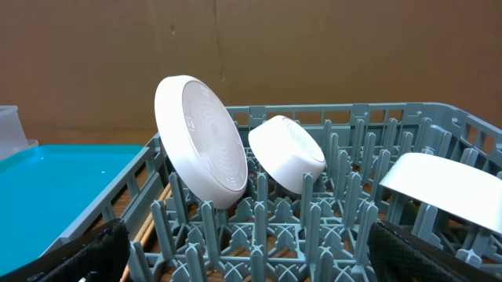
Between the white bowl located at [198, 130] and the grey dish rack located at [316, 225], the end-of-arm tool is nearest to the grey dish rack.
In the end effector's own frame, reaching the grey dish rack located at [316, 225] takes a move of 65 mm to the right, 108 mm down and 119 mm forward.
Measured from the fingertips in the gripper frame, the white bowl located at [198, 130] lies 58 mm to the left, 38 mm down and 192 mm forward.
